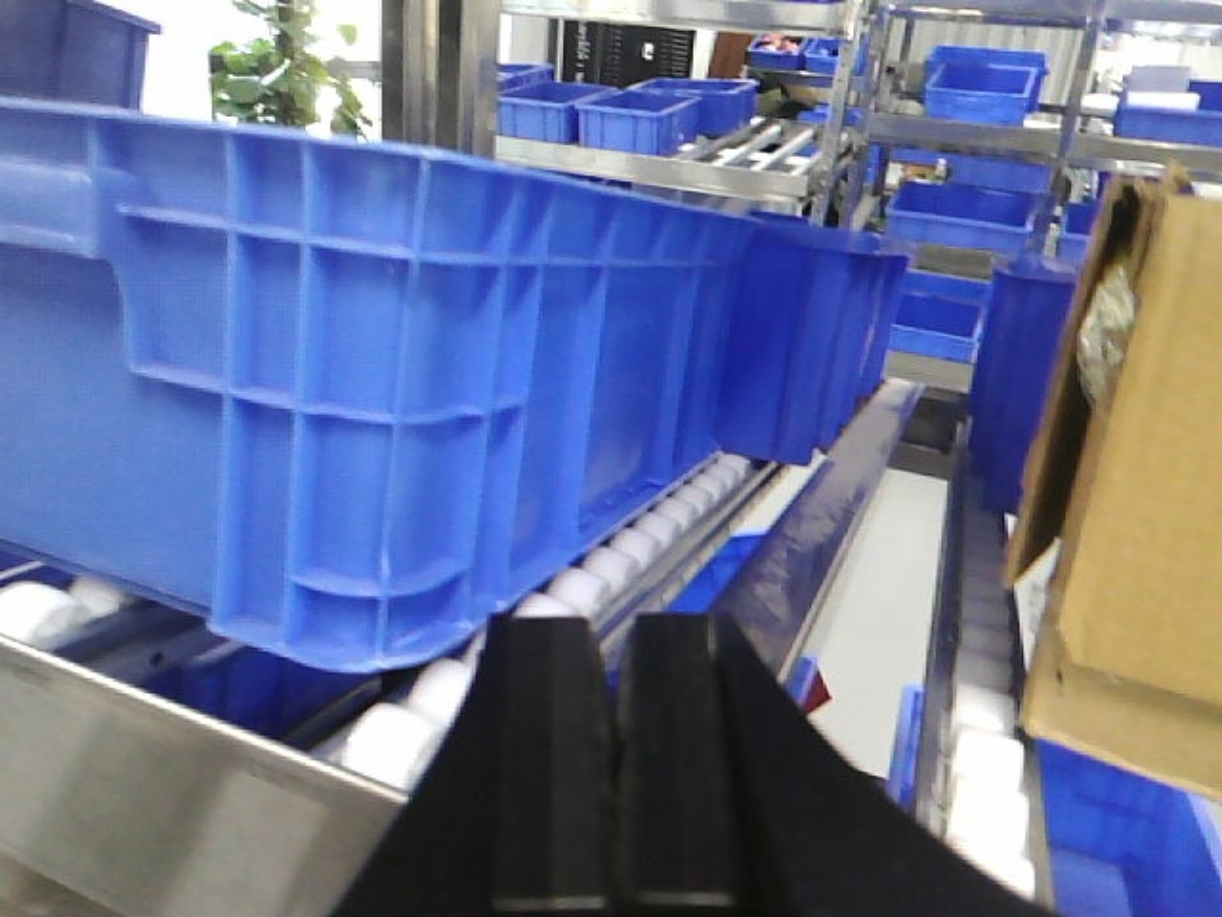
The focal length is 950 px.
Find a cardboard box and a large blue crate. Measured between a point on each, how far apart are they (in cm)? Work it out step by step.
Cardboard box: at (1127, 497), depth ≈ 31.8 cm
Large blue crate: at (384, 365), depth ≈ 29.2 cm
Gap in the image plane ≈ 24.4 cm
Depth gap = 31.8 − 29.2 = 2.6 cm
Total distance = √(gap in the image plane² + depth gap²) = √(24.4² + 2.6²) = 24.5 cm
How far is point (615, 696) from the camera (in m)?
0.098
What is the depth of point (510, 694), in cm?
9.6
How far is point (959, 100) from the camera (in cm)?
252.4
